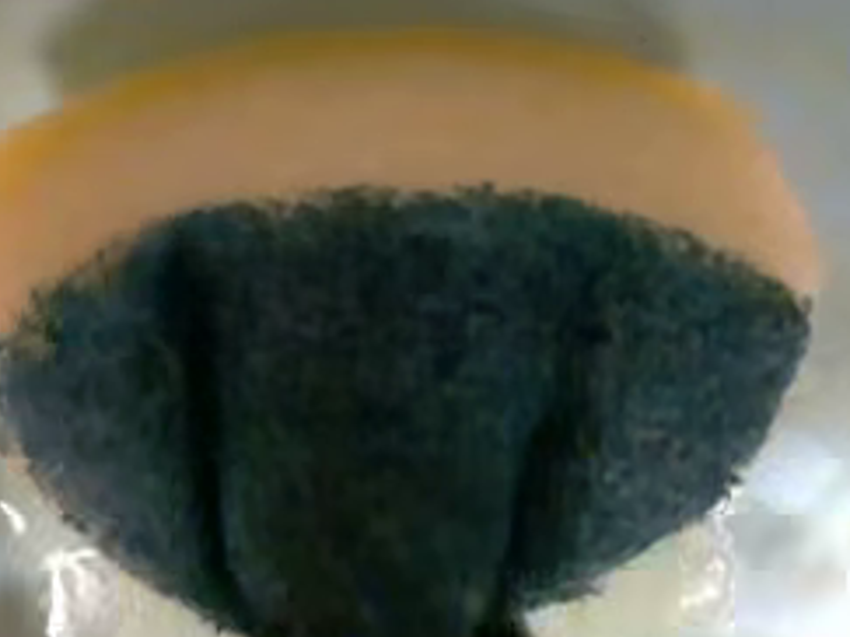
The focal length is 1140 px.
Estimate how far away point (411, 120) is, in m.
0.085
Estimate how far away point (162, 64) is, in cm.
8.8
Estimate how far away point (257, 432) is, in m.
0.080
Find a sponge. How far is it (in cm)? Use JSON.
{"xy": [365, 292], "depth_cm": 8.0}
